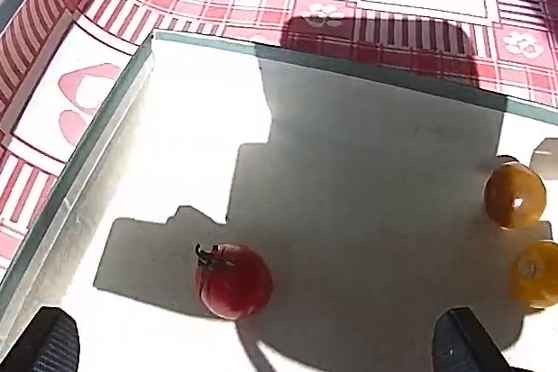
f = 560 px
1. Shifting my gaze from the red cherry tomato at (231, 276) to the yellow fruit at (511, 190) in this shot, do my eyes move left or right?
right
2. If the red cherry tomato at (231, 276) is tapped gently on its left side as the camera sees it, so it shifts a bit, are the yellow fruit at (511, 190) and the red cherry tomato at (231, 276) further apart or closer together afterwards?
closer together
